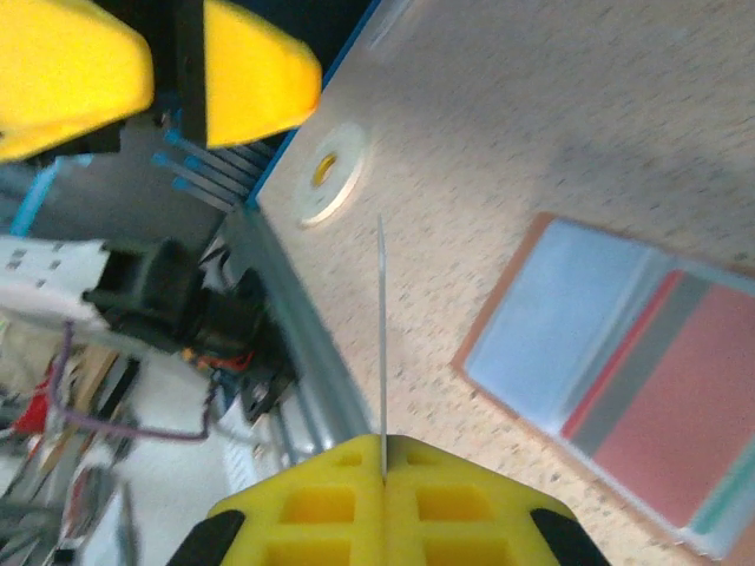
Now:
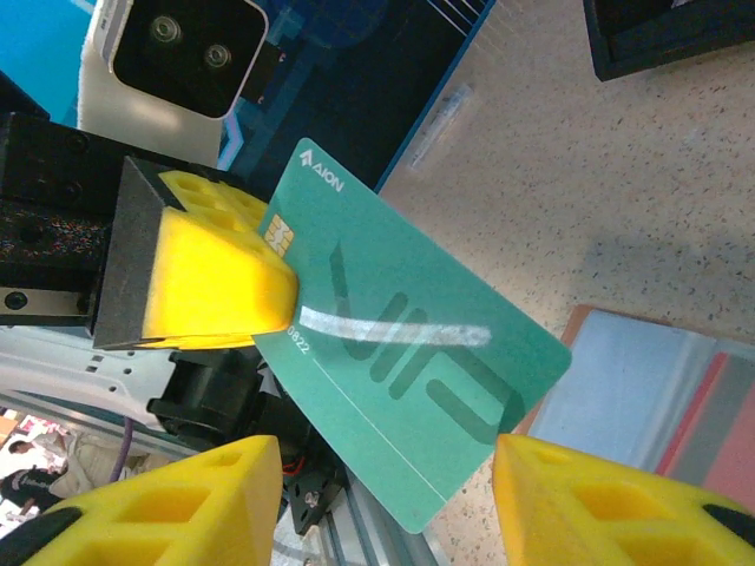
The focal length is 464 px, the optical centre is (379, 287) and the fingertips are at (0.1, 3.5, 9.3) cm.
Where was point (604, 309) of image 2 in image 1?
[566, 218]
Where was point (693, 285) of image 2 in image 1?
[657, 200]
